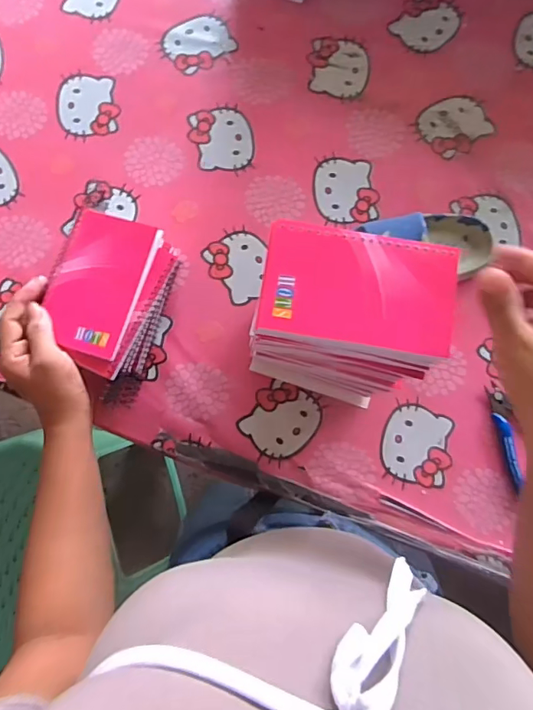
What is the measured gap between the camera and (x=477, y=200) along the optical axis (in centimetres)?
57.3

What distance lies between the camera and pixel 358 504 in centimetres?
51.2

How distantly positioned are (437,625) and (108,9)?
727 mm

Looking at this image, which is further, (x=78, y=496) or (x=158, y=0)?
(x=158, y=0)

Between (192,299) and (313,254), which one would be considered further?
(192,299)

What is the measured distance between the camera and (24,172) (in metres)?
0.578

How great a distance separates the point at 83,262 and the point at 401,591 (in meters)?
0.377

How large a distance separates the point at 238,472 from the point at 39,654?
9.09 inches

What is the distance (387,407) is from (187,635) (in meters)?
0.338

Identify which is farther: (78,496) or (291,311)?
(78,496)

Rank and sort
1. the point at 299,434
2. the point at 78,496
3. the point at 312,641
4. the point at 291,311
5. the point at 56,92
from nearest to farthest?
the point at 312,641, the point at 291,311, the point at 78,496, the point at 299,434, the point at 56,92

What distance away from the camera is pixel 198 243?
1.841 feet

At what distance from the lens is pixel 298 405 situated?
20.89 inches

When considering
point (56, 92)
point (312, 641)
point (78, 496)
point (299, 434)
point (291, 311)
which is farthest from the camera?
point (56, 92)

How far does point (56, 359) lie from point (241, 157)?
0.316 m

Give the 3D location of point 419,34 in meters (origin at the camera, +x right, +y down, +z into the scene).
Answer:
(0.186, -0.391, 0.612)

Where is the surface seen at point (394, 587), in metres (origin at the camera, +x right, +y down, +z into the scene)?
(0.072, 0.132, 0.286)

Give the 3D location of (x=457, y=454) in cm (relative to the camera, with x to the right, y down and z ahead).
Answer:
(19.9, 10.3, 52.4)

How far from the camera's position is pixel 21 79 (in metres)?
0.599

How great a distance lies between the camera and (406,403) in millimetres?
535

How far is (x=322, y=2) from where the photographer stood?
616 millimetres

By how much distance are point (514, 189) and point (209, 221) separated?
351 mm

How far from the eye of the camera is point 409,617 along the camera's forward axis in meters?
0.258
